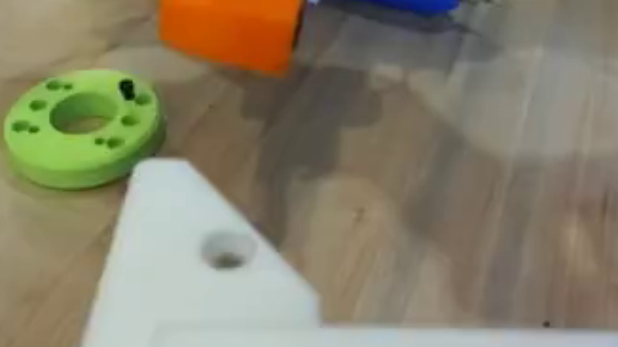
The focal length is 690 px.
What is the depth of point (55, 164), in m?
0.37
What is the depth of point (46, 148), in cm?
37.8
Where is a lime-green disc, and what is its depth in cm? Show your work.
Position in the image: (84, 122)
Edge pixels: (4, 129), (162, 129)
Apparent size = 162 - 4 = 158 px
True size ≈ 8.7 cm
Distance from the camera = focal length × true size / apparent size = 690 × 8.7 / 158 = 38.0 cm
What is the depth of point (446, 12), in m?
0.52
